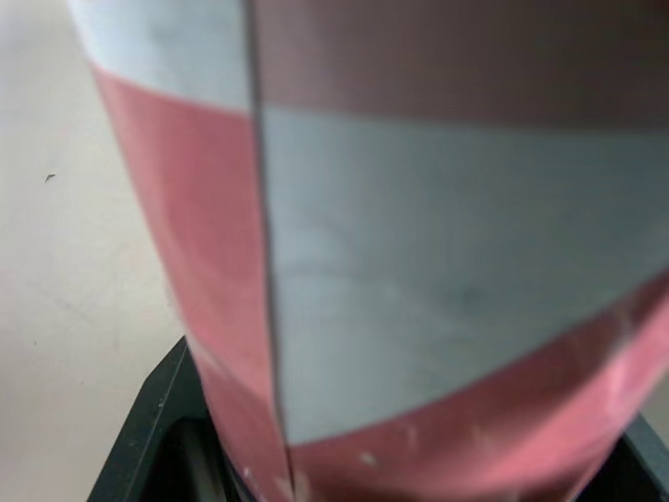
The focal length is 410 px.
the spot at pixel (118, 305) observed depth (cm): 11.0
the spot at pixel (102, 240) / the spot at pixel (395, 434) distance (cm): 9.3
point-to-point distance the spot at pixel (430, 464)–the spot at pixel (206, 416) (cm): 4.2
